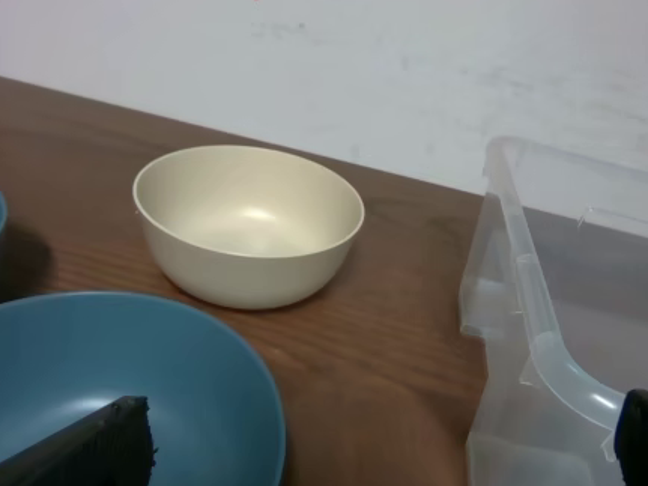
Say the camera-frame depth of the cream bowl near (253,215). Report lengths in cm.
roughly 43.8 centimeters
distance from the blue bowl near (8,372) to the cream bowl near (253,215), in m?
roughly 0.229 meters
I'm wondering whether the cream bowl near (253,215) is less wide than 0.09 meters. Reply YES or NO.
NO
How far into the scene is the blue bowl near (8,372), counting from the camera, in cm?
roughly 24.1 centimeters
